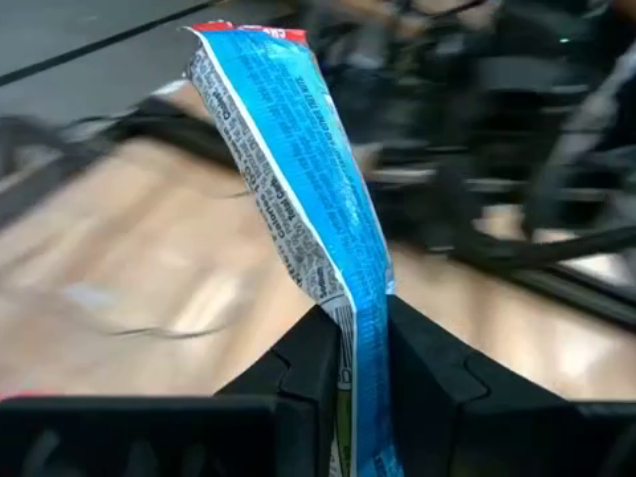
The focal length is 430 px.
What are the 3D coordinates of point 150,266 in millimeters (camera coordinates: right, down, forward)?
(-162, 28, 415)

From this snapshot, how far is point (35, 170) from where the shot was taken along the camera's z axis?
1.455ft

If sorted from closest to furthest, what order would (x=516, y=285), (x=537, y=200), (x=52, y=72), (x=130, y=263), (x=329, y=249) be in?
(x=329, y=249), (x=537, y=200), (x=130, y=263), (x=516, y=285), (x=52, y=72)

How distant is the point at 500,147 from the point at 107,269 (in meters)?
0.35

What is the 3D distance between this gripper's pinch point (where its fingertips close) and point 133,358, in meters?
0.29

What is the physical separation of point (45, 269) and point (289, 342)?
383 mm

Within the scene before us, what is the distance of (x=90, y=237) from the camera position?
42.1cm

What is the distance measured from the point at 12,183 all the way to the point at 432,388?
0.48 meters

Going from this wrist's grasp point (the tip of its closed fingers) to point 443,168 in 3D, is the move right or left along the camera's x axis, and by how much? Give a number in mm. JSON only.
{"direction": "right", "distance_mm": 82}

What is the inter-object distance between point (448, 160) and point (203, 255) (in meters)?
0.26

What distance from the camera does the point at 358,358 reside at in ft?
0.28

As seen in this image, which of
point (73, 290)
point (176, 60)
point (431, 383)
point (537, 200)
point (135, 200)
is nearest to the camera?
point (431, 383)

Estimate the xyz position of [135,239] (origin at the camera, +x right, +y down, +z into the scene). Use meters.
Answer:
(-0.185, 0.001, 0.436)

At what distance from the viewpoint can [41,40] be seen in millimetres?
2404

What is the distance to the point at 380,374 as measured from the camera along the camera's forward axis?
88mm

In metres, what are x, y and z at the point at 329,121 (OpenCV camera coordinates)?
(0.003, -0.027, 0.100)

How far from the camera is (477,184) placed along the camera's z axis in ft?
1.06

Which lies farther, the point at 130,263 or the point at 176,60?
the point at 176,60

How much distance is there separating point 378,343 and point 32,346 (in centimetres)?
33.5

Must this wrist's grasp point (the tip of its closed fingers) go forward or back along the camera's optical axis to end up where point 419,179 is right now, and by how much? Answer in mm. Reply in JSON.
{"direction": "forward", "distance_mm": 224}

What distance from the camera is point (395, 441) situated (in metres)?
0.09

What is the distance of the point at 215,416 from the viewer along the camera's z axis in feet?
0.11

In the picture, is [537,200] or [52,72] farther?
[52,72]

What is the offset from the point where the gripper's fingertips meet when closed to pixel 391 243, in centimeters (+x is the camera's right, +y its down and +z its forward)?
(8.3, -1.4, 44.1)

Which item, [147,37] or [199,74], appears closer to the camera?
[199,74]

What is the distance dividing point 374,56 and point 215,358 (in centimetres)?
298.1

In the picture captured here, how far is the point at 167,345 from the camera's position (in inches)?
14.11
